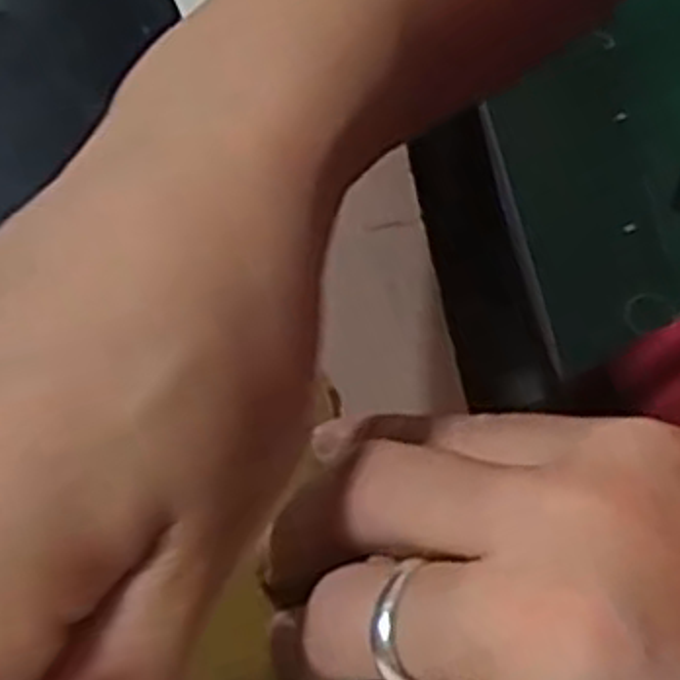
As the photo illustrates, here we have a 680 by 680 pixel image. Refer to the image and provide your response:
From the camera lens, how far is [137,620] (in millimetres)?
176

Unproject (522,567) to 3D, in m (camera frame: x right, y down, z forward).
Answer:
(0.029, 0.036, 0.181)

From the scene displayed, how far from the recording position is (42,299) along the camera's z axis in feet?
0.569

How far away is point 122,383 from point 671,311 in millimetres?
1059

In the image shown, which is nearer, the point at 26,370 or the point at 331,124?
the point at 26,370

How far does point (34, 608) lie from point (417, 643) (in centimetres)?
6.3

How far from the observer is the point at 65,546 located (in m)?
0.164

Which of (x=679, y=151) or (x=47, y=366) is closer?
(x=47, y=366)

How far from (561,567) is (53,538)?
77 millimetres

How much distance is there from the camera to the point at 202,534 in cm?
17.5

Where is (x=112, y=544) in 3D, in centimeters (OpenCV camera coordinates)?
(-3.3, 3.0, 16.8)

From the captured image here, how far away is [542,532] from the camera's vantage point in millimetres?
184

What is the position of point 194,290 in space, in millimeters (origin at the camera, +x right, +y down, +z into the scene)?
(-23, -8, 179)

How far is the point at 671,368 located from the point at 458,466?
0.627 feet

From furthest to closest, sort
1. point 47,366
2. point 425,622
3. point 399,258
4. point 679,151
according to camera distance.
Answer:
point 679,151, point 399,258, point 425,622, point 47,366

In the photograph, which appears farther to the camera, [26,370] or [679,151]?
[679,151]

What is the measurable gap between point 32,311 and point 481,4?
0.407 feet

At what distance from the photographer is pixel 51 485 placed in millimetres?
163

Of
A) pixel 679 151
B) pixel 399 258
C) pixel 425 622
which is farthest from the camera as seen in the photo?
pixel 679 151

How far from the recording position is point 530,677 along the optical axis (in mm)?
173

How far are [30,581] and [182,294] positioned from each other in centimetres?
4.8

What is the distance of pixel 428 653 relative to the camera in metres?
0.188

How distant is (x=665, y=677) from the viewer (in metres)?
0.168
